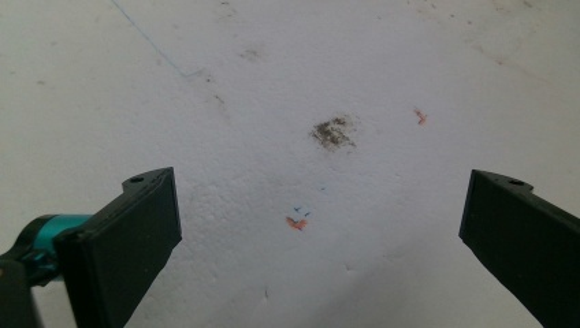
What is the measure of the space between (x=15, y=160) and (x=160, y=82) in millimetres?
74

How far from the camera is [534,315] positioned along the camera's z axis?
0.070m

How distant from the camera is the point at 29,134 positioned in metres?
0.137

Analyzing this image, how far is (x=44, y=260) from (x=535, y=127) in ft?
0.776

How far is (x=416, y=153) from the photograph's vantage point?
0.516 feet

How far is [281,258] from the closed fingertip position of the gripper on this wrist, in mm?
37

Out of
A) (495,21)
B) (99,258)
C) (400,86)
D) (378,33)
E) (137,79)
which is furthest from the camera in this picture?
(495,21)

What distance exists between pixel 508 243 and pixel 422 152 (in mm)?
86

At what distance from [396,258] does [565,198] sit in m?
0.105

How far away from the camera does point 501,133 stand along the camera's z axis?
6.79 inches

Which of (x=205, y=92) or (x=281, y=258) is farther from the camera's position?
(x=205, y=92)

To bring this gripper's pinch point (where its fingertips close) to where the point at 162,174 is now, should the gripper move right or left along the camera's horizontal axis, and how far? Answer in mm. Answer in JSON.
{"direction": "left", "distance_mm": 48}

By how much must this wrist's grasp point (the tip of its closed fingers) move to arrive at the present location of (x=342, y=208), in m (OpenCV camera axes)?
(0.014, 0.014, 0.024)

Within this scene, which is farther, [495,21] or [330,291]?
[495,21]

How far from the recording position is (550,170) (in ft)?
0.533

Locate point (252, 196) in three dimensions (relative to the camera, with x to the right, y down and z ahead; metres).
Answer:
(-0.016, 0.015, 0.134)

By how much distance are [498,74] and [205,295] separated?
8.87 inches

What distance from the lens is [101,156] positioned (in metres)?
0.135

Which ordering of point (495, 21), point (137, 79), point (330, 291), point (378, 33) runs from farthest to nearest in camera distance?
point (495, 21) > point (378, 33) > point (137, 79) > point (330, 291)

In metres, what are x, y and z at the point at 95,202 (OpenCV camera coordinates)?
(-0.081, 0.017, 0.123)

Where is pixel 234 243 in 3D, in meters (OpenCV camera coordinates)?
(-0.022, 0.034, 0.122)

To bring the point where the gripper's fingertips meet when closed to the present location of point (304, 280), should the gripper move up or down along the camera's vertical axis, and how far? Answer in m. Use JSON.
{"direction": "down", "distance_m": 0.040}

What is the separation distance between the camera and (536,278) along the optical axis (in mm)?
69

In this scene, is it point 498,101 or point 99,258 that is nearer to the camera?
point 99,258

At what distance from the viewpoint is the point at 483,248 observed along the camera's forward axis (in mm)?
87

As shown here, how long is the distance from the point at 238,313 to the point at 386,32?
0.201m

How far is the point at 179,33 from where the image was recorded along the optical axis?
7.29 inches
